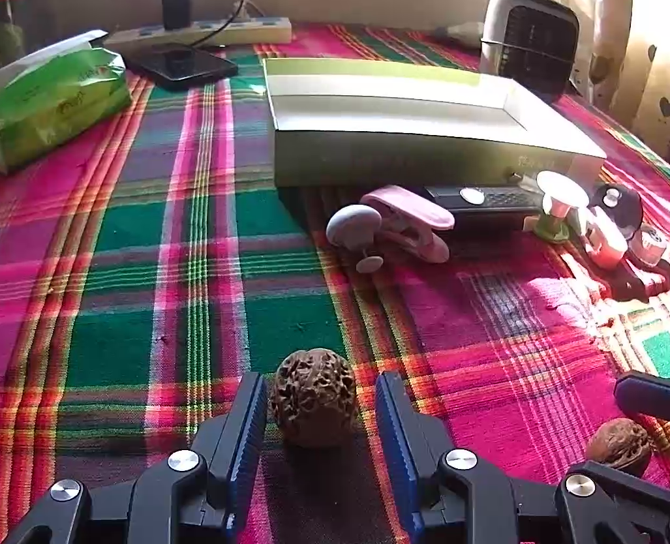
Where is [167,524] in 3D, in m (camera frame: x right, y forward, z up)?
(-0.029, 0.056, -0.045)

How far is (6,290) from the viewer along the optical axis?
15.2 cm

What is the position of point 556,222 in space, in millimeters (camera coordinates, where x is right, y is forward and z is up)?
(135, 217, 31)

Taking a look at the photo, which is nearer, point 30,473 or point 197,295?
point 30,473

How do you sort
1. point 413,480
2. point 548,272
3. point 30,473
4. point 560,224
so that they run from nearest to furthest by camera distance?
point 413,480 < point 30,473 < point 548,272 < point 560,224

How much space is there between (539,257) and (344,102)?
0.21 meters

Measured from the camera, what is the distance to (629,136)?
0.42 metres

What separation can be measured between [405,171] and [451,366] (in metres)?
0.12

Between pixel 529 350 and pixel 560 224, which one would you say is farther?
pixel 560 224

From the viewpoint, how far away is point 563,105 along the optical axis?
44.2 cm

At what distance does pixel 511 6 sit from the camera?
0.34 metres

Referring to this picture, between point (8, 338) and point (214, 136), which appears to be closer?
point (8, 338)

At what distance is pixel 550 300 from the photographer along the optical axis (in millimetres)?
184

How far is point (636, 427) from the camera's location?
0.11 m

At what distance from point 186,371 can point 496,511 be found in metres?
0.12

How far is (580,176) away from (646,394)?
180 millimetres

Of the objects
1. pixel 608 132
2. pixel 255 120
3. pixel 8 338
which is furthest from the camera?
pixel 608 132

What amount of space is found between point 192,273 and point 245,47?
391mm

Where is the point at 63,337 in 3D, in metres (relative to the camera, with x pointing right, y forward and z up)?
(-0.115, 0.140, -0.027)

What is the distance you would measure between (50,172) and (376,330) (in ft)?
0.80

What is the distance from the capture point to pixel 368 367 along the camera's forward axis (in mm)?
150

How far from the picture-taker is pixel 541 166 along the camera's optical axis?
240 mm

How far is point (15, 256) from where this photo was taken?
0.554 ft
